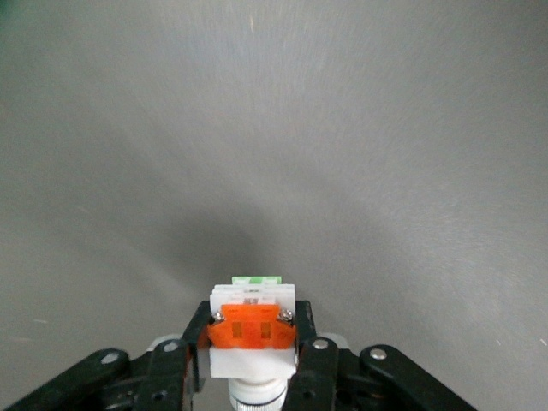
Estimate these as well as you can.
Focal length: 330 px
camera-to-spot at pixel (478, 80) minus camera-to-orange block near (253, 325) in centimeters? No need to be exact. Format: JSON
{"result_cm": 3}

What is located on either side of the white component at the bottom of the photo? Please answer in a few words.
Black mechanical arms

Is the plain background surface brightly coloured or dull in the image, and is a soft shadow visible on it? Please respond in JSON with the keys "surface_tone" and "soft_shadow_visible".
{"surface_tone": "dull", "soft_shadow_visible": true}

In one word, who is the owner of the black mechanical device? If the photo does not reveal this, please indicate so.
Unknown

